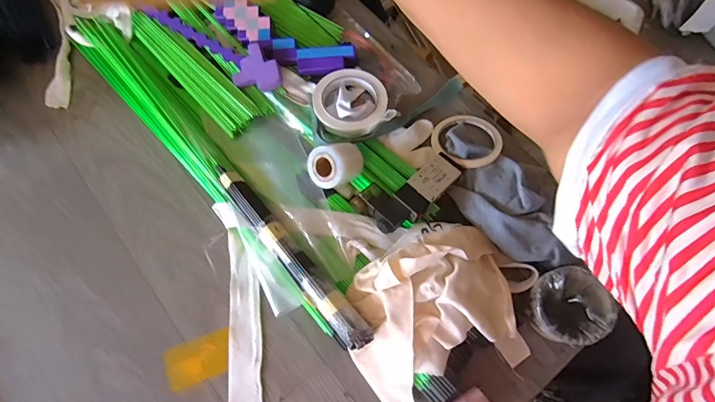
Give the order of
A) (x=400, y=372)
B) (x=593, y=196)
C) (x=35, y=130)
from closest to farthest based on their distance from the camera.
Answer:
(x=593, y=196) → (x=400, y=372) → (x=35, y=130)

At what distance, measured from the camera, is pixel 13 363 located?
0.49 meters

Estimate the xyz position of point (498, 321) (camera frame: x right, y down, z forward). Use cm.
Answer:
(15.8, 13.5, 43.4)

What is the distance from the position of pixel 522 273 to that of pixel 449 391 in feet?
0.57

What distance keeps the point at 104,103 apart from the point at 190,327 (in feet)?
1.25

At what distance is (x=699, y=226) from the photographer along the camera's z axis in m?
0.16

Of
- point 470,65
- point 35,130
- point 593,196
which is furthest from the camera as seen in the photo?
point 35,130

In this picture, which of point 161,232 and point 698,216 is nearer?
point 698,216

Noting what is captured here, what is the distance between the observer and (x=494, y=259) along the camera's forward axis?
477mm

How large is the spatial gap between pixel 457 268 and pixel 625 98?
9.95 inches

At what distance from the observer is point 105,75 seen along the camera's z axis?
23.76 inches

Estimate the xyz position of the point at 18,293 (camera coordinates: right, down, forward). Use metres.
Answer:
(-0.449, 0.123, 0.512)

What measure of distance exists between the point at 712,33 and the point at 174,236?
6.387 feet

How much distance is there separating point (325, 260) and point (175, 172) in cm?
27.0

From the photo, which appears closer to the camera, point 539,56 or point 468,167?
point 539,56

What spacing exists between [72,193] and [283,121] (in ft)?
1.05

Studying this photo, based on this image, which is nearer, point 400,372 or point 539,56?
point 539,56

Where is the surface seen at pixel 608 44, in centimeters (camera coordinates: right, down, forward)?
(15.3, -9.6, 23.5)

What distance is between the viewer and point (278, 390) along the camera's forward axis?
0.46 metres

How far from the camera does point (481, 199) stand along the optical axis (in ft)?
1.57

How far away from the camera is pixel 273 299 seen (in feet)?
1.52

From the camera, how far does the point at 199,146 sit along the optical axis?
0.52 meters

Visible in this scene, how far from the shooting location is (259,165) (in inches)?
20.30
